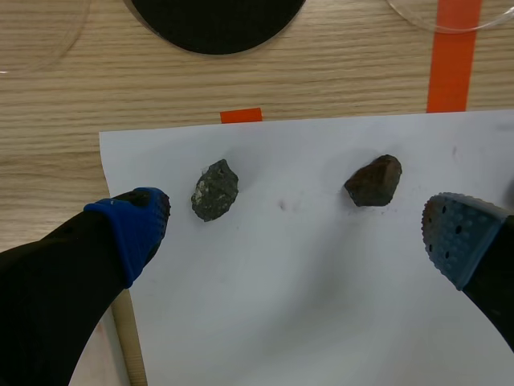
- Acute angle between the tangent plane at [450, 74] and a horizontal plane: 1 degree
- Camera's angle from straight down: 17 degrees
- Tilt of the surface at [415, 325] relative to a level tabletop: 0 degrees
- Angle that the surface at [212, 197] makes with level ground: 11 degrees
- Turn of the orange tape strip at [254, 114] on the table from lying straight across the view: 5 degrees
